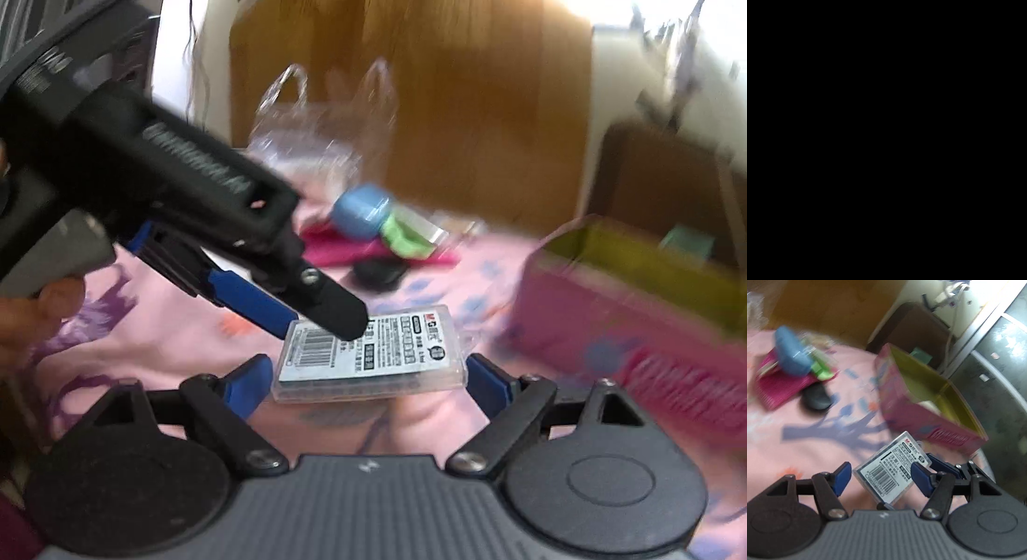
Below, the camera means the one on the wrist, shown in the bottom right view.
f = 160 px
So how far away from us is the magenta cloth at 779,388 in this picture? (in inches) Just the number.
6.7
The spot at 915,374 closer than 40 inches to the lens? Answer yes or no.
yes
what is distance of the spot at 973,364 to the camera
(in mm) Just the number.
596
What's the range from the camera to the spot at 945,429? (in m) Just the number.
0.293
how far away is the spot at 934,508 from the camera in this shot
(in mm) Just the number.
60
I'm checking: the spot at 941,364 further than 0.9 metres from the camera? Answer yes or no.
no
